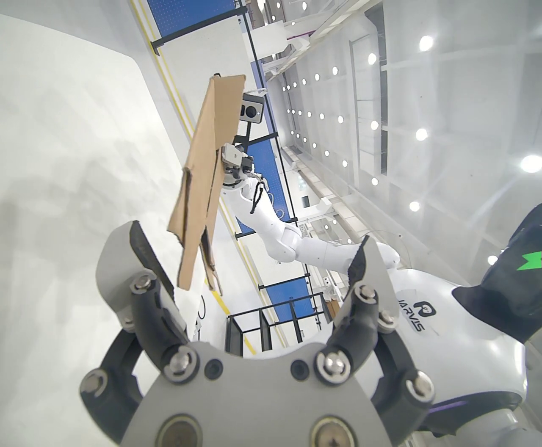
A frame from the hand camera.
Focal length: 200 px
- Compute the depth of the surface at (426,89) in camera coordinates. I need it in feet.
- 8.7 feet
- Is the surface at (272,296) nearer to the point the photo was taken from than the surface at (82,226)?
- nope
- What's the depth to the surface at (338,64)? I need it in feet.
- 13.8 feet
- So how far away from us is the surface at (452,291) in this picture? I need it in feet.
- 1.3 feet
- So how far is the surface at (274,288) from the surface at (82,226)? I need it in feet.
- 12.6 feet
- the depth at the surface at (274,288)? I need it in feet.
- 12.7 feet
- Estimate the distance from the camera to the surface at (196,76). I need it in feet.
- 8.2 feet
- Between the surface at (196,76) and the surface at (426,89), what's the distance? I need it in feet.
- 10.4 feet
